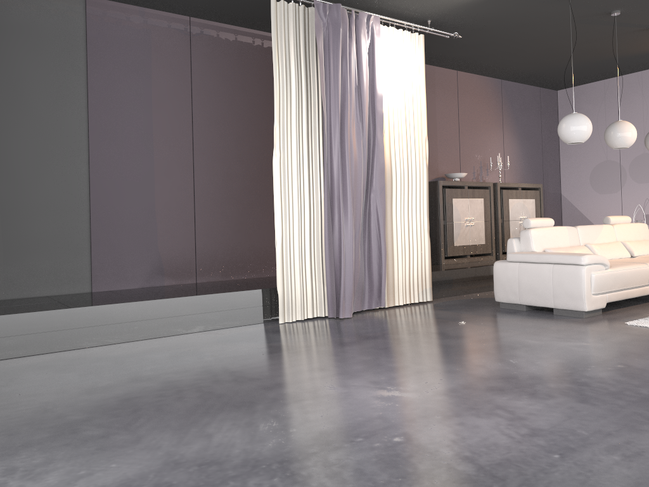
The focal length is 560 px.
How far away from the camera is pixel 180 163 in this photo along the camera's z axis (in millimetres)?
5596

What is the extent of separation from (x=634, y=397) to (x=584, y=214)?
7098mm

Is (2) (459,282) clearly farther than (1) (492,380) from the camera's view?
Yes

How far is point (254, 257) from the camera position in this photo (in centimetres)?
604

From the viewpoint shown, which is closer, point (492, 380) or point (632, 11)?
point (492, 380)

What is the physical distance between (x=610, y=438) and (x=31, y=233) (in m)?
4.55

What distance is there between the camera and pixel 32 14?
16.0 ft

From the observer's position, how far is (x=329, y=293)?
5046mm

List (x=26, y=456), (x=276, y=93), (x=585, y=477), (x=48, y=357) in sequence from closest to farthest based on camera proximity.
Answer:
(x=585, y=477)
(x=26, y=456)
(x=48, y=357)
(x=276, y=93)

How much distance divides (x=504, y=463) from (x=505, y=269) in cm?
356

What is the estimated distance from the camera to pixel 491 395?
270cm

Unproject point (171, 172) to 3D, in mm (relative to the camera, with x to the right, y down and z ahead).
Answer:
(-1511, -424, 5540)

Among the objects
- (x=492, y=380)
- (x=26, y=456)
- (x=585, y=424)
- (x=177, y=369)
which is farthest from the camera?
(x=177, y=369)

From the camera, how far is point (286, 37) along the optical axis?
498 centimetres

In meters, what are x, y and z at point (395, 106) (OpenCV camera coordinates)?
(0.72, -1.11, 5.72)

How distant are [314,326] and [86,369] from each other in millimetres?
1847

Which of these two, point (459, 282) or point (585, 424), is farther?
point (459, 282)

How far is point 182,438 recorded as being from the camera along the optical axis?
2257mm

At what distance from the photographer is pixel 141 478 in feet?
6.24

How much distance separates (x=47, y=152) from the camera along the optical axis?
4.92m

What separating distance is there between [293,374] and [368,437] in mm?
1042

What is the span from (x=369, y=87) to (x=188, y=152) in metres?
1.91

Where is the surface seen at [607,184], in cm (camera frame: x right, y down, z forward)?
(442, -48, 877)
